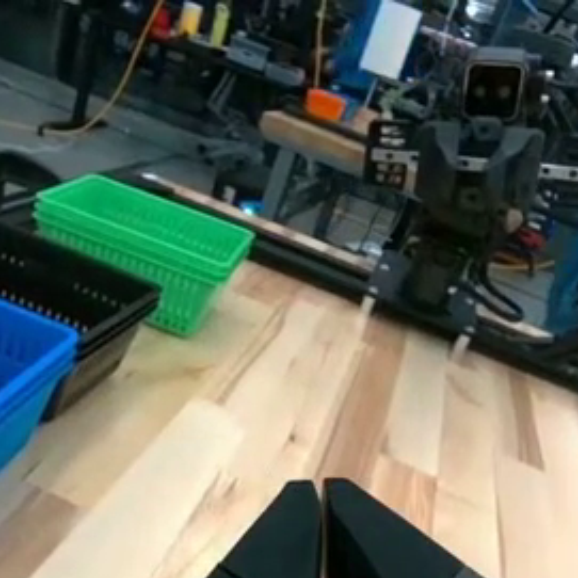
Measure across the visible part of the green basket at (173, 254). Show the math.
Real size ≈ 14.8 cm
Edges: (34, 215), (223, 286)
Size in pixels = √((223 - 34)² + (286 - 215)²) = 202 px
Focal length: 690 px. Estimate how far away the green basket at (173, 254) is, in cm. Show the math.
Depth = focal length × real size / size in pixels = 690 × 14.8 / 202 = 50.6 cm
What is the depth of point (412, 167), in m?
0.588
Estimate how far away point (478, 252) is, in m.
0.710
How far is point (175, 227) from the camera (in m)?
0.596
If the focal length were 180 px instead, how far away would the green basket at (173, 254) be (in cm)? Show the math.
Depth = focal length × real size / size in pixels = 180 × 14.8 / 202 = 13.2 cm
